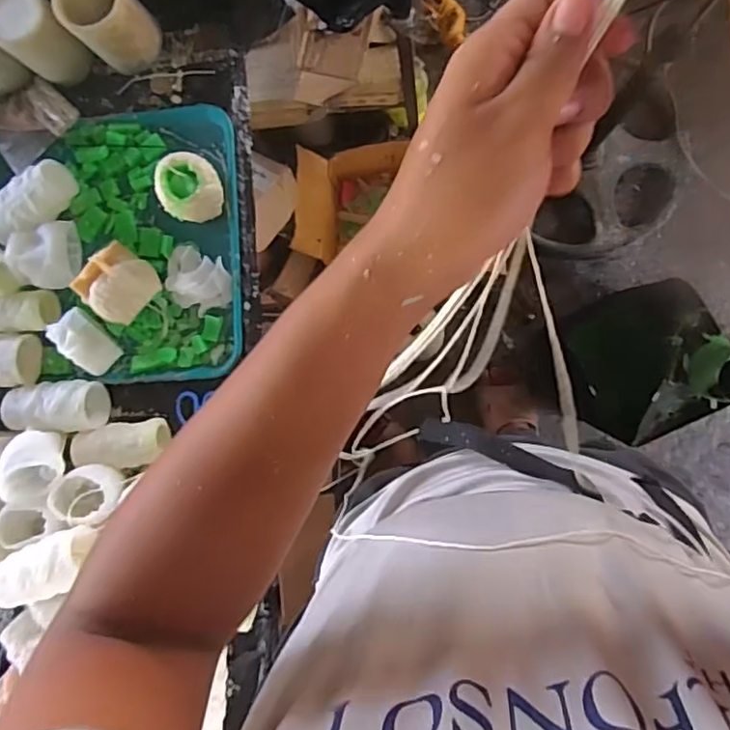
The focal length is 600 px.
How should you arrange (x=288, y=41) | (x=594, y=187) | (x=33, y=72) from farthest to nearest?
(x=594, y=187)
(x=288, y=41)
(x=33, y=72)

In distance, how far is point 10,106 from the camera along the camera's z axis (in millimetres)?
757

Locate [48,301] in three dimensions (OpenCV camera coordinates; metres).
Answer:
(-0.397, -0.084, 0.733)

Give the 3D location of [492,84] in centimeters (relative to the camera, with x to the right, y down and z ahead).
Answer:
(4.9, -10.9, 21.8)

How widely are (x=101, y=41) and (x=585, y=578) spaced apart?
0.75 m

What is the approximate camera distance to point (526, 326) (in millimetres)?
1335

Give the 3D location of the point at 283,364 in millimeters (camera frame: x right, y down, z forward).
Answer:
(-37, -2, 266)

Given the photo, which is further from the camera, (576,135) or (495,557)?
(495,557)

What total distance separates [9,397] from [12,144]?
1.069 feet

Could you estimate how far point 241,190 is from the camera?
74.3 cm

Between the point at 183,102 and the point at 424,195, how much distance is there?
25.04 inches

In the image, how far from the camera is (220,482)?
0.932 ft

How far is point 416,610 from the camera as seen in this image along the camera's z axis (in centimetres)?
34.7

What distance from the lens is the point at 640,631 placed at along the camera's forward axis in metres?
0.30

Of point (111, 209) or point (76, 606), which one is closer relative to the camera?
point (76, 606)

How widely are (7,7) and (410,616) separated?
775mm

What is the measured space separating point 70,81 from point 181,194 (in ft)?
0.86

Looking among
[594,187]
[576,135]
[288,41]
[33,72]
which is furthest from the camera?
[594,187]

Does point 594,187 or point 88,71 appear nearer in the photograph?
point 88,71

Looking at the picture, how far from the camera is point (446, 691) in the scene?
282 millimetres

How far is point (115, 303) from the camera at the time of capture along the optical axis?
2.274 ft

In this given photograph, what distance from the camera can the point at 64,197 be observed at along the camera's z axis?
72.4cm

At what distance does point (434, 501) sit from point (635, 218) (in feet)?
3.46
